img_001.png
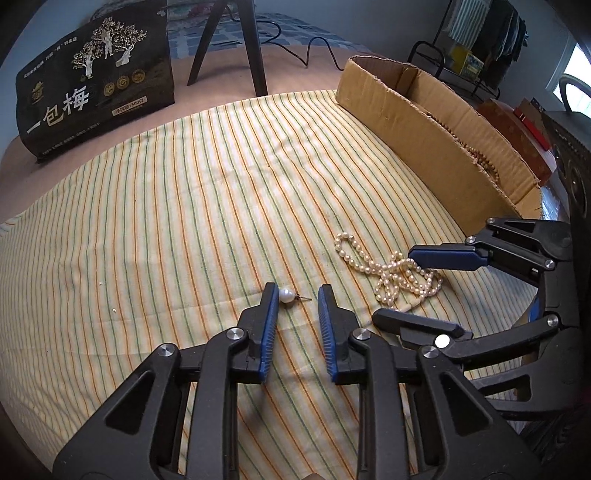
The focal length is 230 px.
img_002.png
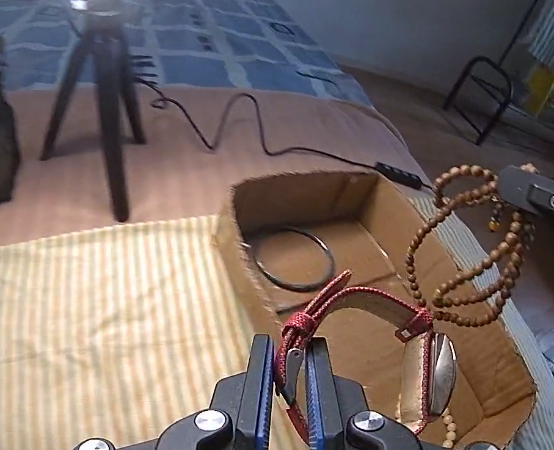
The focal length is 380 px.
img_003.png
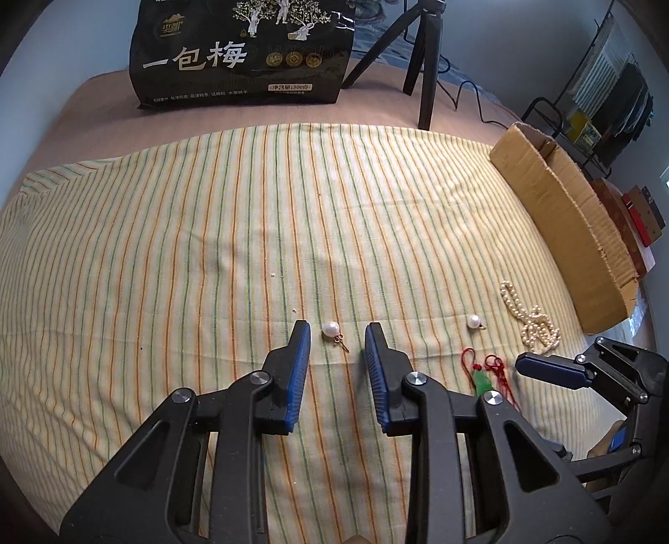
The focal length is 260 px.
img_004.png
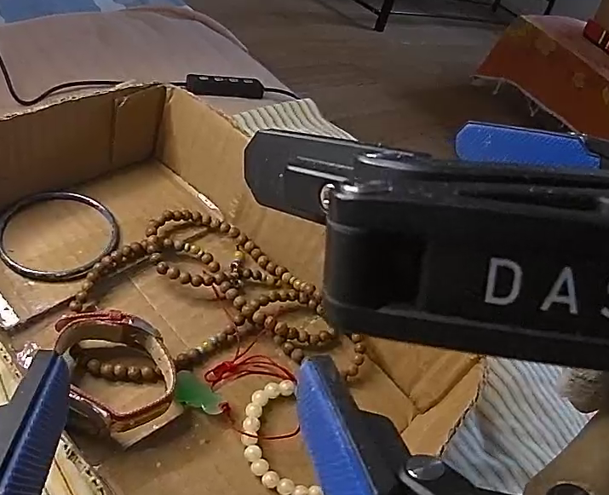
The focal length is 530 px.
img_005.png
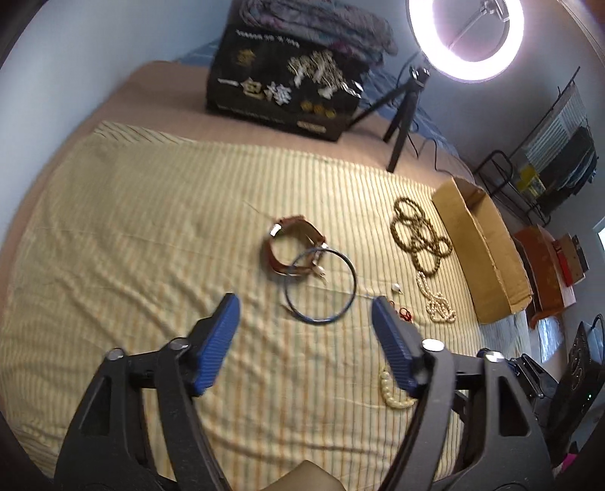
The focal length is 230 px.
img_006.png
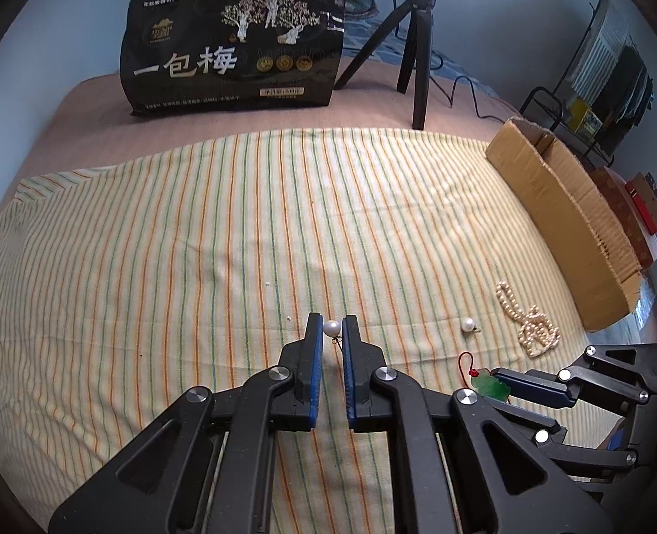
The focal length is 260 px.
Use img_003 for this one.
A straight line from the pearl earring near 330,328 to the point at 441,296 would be 7.5 cm long.
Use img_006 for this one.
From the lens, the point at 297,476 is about 10.1 cm away.
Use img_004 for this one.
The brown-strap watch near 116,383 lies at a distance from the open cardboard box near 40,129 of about 15.0 cm.
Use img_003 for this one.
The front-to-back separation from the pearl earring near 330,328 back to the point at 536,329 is 2.6 cm.
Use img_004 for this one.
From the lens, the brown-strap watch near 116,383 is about 23.2 cm away.
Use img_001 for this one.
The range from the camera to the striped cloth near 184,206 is 14.6 cm.
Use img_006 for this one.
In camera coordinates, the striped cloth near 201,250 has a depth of 14.8 cm.
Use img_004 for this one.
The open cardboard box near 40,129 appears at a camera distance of 26.5 cm.
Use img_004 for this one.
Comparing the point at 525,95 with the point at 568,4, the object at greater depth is the point at 568,4.
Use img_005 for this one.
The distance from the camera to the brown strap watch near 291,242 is 23.7 cm.
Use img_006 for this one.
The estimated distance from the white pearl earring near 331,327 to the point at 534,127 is 37.6 cm.
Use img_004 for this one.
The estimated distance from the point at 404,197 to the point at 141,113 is 28.9 cm.
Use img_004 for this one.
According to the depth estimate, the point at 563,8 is 253.8 cm from the camera.
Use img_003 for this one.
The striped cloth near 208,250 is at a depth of 13.7 cm.
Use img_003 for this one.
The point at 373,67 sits 36.1 cm from the camera.
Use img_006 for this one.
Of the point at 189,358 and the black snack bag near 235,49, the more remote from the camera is the black snack bag near 235,49.
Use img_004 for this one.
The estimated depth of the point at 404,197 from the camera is 6.3 cm.
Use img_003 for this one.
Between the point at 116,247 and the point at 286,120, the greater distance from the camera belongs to the point at 286,120.
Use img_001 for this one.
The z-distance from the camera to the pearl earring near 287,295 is 12.3 cm.
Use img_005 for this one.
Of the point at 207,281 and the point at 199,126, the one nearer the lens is the point at 207,281.
